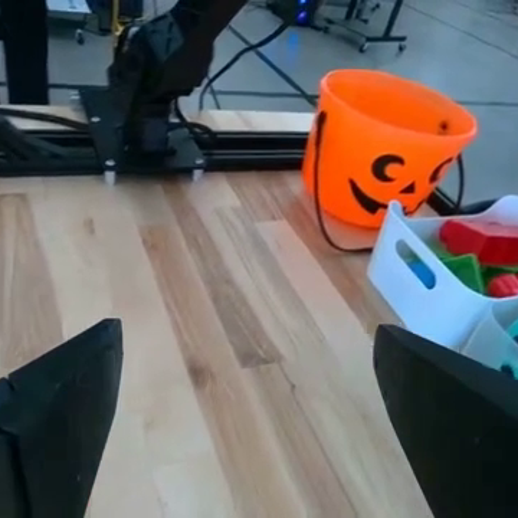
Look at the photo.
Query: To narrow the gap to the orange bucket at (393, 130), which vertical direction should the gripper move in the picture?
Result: up
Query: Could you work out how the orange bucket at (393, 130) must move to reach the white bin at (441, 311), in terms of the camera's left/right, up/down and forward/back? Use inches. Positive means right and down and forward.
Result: [+1, +7, -2]
